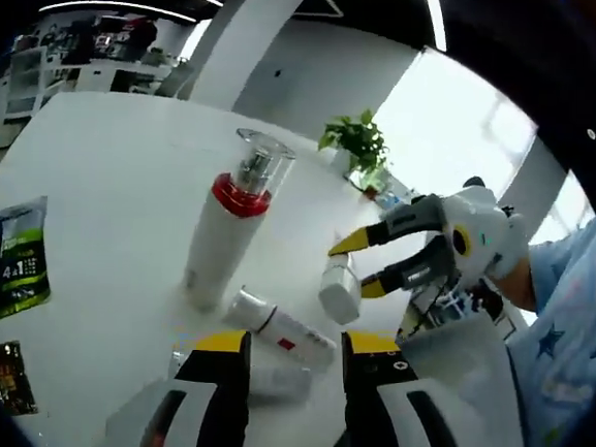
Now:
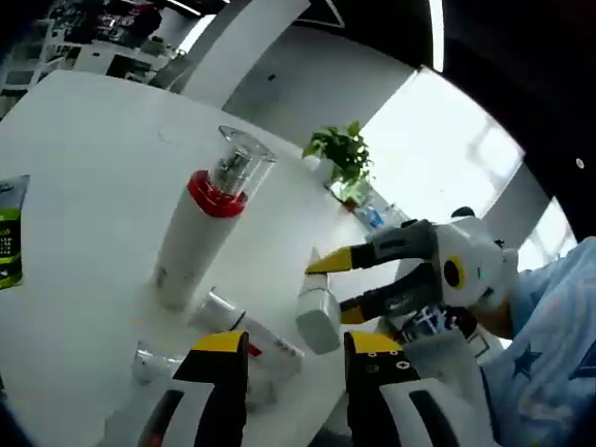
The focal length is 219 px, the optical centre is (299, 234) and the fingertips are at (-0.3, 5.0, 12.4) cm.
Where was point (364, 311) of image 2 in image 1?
[383, 284]
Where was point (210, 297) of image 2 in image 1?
[241, 295]
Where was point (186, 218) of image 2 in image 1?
[212, 221]
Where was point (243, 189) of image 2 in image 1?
[267, 188]
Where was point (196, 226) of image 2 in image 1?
[223, 228]
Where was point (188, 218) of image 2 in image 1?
[214, 220]
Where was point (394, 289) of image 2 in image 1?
[411, 262]
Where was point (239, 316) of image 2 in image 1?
[270, 311]
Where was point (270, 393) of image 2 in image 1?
[304, 385]
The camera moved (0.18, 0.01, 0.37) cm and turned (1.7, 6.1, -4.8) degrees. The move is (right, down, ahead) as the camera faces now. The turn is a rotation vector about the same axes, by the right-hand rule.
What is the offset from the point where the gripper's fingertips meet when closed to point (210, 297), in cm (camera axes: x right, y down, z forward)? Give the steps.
Same point in image 1: (241, 295)
Lens distortion: small
Without the rotation = (241, 295) rotated by (-1.7, -6.1, 4.8) degrees = (209, 298)
Disparity in x = 209 - 210 = -1 px, too small to triangulate
Depth ≈ 19.3 cm
Right of the camera ≈ -8.6 cm
Down from the camera ≈ 6.1 cm
Offset = (right, down, depth) - fingertips = (-8.6, 6.1, 19.3) - (-0.3, 5.0, 12.4) = (-8.3, 1.1, 6.9) cm
Would the fingertips close on that exact spot? no
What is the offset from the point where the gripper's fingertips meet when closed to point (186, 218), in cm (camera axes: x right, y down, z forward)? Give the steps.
Same point in image 1: (212, 221)
Lens distortion: small
Without the rotation = (212, 221) rotated by (-1.7, -6.1, 4.8) degrees = (185, 218)
Disparity in x = 185 - 186 = -1 px, too small to triangulate
Depth ≈ 13.4 cm
Right of the camera ≈ -7.6 cm
Down from the camera ≈ -1.1 cm
Offset = (right, down, depth) - fingertips = (-7.6, -1.1, 13.4) - (-0.3, 5.0, 12.4) = (-7.3, -6.1, 1.0) cm
Would the fingertips close on that exact spot? no
